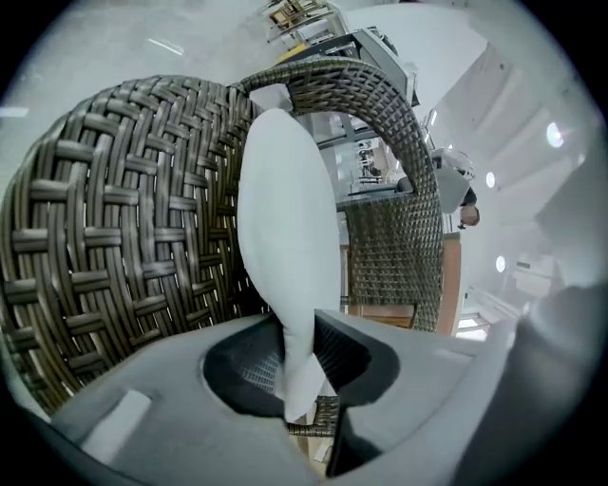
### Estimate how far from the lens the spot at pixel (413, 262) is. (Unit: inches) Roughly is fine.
I'd estimate 12 inches.

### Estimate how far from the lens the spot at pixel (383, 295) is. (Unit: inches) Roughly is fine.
I'd estimate 13 inches.

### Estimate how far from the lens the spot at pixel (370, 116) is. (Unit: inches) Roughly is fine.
I'd estimate 7 inches.

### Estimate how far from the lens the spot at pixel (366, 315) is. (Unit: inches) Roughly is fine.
I'd estimate 16 inches.

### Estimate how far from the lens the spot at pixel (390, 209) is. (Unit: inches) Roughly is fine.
I'd estimate 12 inches.

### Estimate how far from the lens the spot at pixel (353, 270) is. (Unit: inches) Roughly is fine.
I'd estimate 14 inches.

